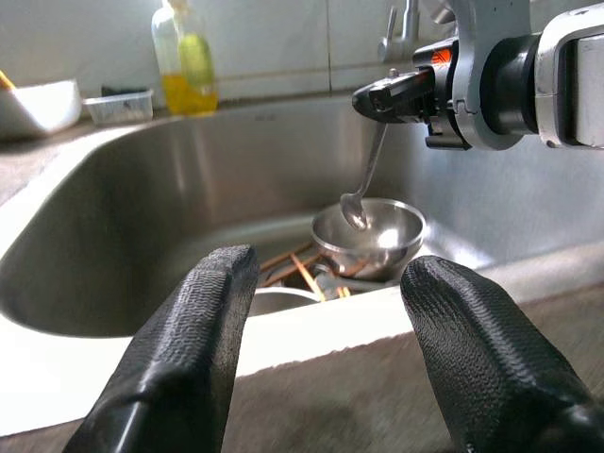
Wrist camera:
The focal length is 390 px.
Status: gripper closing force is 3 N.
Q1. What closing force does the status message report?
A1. 3 N

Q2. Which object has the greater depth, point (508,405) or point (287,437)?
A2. point (287,437)

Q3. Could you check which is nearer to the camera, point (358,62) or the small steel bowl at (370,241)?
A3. small steel bowl at (370,241)

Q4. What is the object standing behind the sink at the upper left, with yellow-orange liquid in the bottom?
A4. A clear bottle

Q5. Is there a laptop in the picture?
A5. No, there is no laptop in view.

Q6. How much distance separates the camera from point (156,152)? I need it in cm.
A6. 49

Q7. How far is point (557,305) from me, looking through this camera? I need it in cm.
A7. 13

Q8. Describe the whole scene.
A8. The view looks over two dark gripper fingers into a metal sink holding a shiny bowl and some utensils. Another robot gripper at the upper right holds a metal utensil over the bowl. Behind the sink are a bottle with yellow-orange liquid, other containers and a tiled wall.

